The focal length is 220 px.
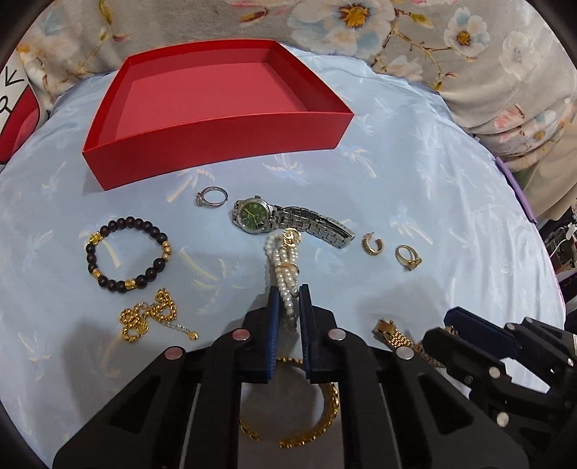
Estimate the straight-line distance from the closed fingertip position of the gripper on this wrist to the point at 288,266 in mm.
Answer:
16

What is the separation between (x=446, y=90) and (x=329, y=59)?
394mm

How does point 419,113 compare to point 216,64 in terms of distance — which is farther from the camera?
point 419,113

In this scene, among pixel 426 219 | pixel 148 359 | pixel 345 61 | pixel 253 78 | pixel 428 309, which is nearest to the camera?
pixel 148 359

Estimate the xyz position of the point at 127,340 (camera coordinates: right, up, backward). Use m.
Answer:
(-0.094, -0.063, -0.093)

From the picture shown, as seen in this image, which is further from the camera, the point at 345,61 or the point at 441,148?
the point at 345,61

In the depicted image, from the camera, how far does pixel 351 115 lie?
7.42 inches

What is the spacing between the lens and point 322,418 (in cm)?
9.4

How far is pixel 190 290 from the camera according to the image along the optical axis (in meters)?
0.122

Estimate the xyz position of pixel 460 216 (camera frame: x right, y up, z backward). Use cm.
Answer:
(22.5, 2.3, -22.5)

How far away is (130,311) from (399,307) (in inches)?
7.18

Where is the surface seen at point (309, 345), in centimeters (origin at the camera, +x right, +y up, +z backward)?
(0.8, -4.2, -7.5)

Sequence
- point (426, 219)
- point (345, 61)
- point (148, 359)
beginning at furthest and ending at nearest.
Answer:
point (345, 61) → point (426, 219) → point (148, 359)

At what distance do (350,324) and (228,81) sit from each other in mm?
328

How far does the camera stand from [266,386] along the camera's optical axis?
3.99 inches

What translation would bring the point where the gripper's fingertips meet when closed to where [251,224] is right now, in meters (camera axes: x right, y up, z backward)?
(-0.025, 0.041, -0.019)

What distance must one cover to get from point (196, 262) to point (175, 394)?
0.305 ft

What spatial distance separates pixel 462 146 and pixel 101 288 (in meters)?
0.671

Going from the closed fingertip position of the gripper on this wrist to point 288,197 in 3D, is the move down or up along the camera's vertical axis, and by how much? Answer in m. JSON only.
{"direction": "up", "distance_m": 0.064}

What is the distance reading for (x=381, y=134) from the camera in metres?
0.271

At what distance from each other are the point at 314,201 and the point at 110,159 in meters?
0.169

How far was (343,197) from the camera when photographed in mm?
191

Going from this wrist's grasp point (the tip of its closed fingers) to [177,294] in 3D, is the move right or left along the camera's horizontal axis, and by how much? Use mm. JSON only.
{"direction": "left", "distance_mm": 67}

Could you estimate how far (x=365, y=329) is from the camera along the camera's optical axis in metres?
0.131

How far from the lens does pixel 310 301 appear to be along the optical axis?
103 mm

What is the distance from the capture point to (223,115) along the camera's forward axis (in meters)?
0.216

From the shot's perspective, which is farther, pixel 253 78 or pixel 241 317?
pixel 253 78
